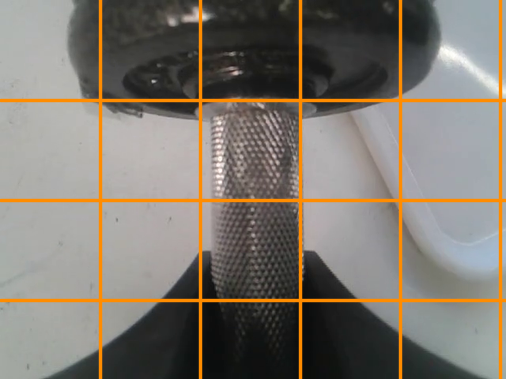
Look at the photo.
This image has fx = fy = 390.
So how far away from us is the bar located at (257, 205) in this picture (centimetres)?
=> I'd say 8.9 cm.
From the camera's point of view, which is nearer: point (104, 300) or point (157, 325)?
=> Point (157, 325) is in front.
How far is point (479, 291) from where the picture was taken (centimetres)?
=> 18.1 cm from the camera.
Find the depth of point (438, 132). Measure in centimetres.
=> Roughly 20.9 cm.
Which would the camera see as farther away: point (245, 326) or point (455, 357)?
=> point (455, 357)
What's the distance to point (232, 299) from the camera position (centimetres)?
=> 8.8 cm or so.
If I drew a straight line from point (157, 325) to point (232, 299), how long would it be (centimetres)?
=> About 2.0 cm.
